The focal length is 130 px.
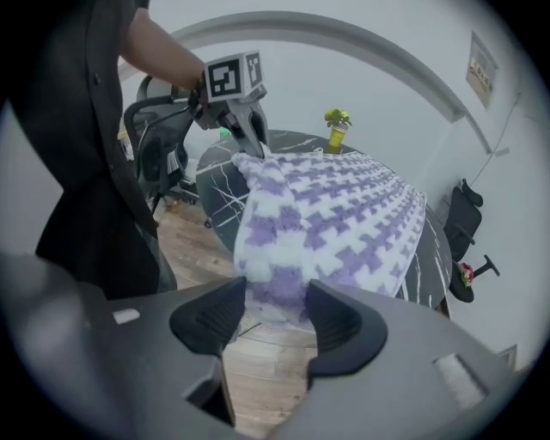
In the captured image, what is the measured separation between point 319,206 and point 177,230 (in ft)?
3.66

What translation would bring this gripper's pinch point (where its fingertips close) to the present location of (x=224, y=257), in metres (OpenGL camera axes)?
(-0.364, -0.229, -0.725)

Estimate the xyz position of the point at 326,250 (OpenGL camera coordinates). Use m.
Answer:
(0.050, -0.035, -0.127)

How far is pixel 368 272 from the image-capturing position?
115 mm

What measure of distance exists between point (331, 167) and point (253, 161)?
18.7cm

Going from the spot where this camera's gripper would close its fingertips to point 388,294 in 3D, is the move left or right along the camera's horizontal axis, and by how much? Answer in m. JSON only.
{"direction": "right", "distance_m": 0.126}

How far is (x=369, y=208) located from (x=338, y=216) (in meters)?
0.09

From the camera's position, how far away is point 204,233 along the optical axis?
3.012 ft

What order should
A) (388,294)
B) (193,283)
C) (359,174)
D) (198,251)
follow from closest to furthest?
1. (388,294)
2. (359,174)
3. (193,283)
4. (198,251)

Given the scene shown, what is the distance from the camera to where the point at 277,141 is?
0.40 metres

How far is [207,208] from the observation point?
0.499ft

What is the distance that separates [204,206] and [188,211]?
1.11 m

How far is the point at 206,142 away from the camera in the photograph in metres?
1.01

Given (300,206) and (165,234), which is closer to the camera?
(300,206)

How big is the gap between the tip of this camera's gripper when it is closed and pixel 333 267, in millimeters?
60

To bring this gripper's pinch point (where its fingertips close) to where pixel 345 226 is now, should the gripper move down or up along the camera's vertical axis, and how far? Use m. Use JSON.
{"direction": "up", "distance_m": 0.040}

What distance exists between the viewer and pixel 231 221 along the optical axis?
145 millimetres

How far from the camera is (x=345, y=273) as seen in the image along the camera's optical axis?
0.367 ft

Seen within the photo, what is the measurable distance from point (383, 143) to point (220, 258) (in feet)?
4.86

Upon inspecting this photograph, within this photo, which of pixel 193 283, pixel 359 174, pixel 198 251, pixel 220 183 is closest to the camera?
pixel 220 183

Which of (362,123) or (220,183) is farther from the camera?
(362,123)

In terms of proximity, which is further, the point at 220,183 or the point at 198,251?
the point at 198,251

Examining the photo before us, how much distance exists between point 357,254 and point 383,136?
1.13 m

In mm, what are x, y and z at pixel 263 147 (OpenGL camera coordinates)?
(-33, 147, -256)

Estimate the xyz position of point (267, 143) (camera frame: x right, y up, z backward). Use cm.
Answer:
(-2.4, 16.1, -26.4)

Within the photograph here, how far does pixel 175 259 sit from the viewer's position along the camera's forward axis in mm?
726

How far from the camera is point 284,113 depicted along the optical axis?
2.568ft
